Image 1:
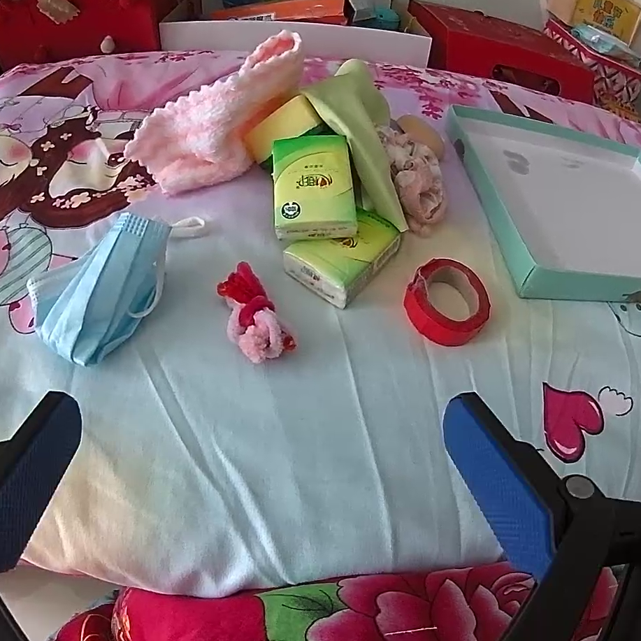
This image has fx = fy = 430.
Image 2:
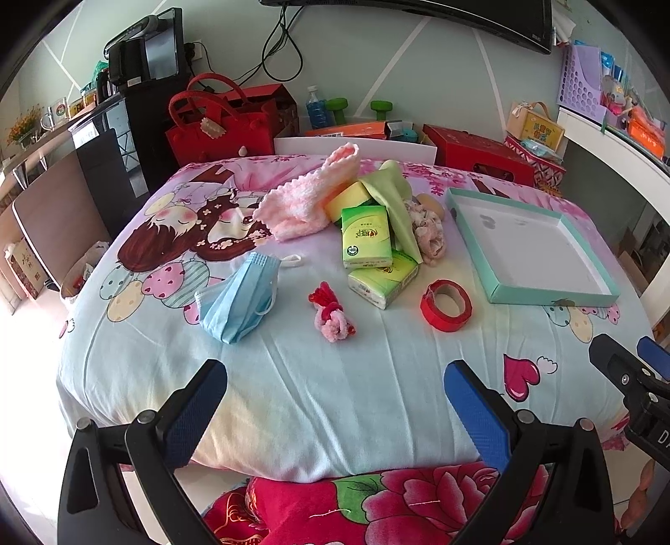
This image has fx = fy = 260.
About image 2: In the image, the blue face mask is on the left.
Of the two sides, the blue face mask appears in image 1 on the left.
